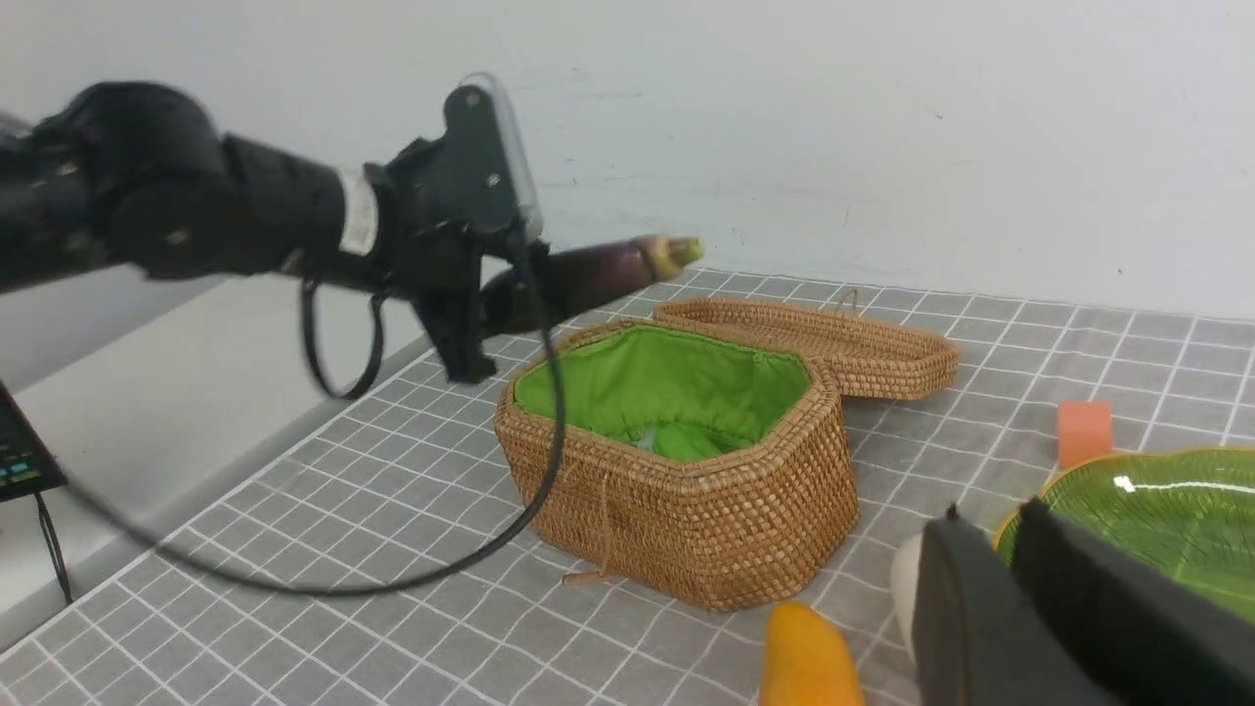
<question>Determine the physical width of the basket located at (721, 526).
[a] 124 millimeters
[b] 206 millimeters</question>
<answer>[b] 206 millimeters</answer>
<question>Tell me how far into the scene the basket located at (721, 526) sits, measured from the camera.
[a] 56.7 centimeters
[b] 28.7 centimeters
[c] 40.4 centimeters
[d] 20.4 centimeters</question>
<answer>[a] 56.7 centimeters</answer>
